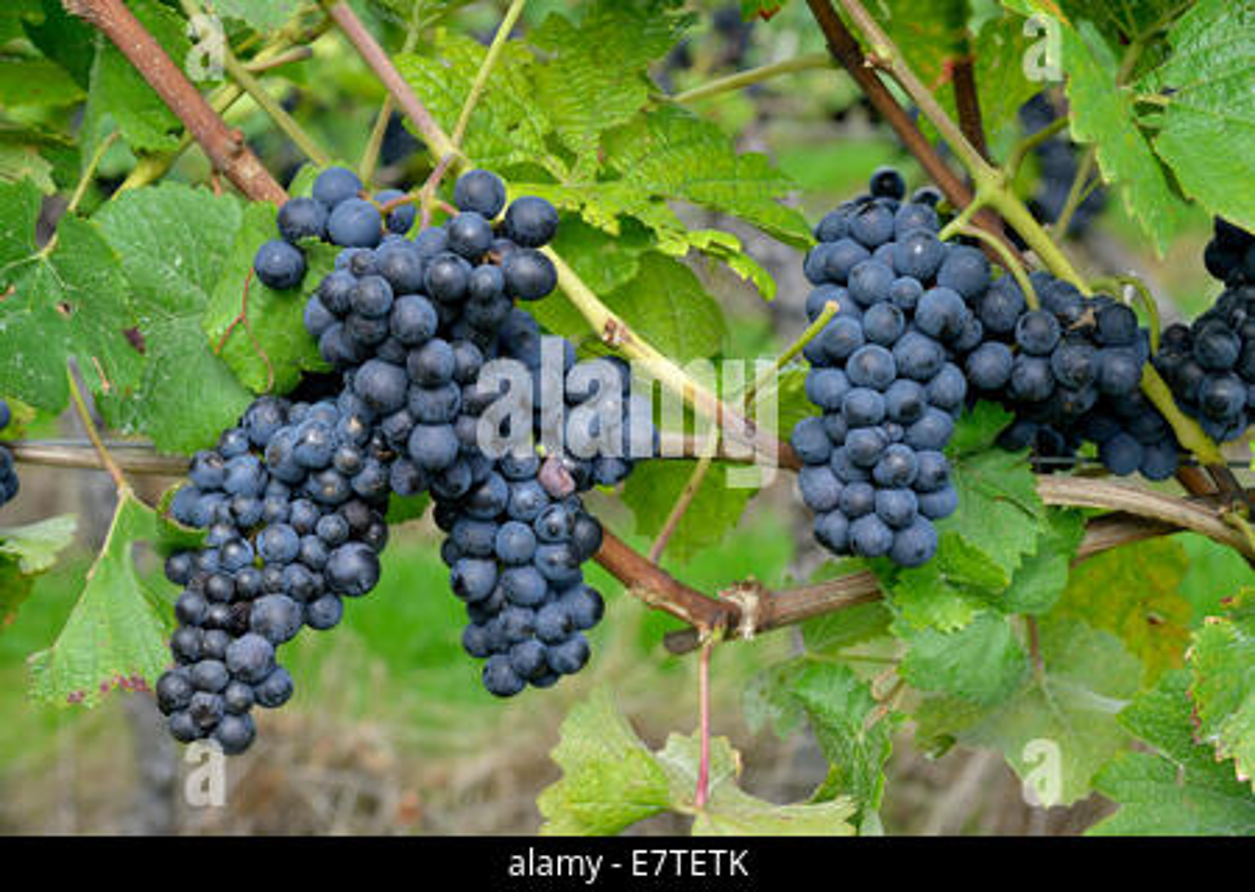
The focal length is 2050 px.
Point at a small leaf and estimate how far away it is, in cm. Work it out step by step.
Position in the image: (174, 310)
Edge pixels: (168, 185), (185, 452)
Size in pixels = √((185 − 168)² + (452 − 185)²) = 268 px
Physical size ≈ 8.1 cm
Distance = focal length × physical size ÷ size in pixels = 2050 × 8.1 ÷ 268 = 62.0 cm
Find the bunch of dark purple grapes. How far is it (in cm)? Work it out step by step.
Position in the image: (386, 447)
Edge pixels: (241, 748), (514, 202)
Size in pixels = √((514 − 241)² + (748 − 202)²) = 610 px
Physical size ≈ 17.3 cm
Distance = focal length × physical size ÷ size in pixels = 2050 × 17.3 ÷ 610 = 58.1 cm
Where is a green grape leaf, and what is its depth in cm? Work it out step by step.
Position in the image: (659, 784)
Edge pixels: (553, 759), (852, 829)
Size in pixels = √((852 − 553)² + (829 − 759)²) = 307 px
Physical size ≈ 9.1 cm
Distance = focal length × physical size ÷ size in pixels = 2050 × 9.1 ÷ 307 = 60.8 cm
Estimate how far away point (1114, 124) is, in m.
0.585
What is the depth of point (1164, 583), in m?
0.791
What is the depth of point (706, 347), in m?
0.686
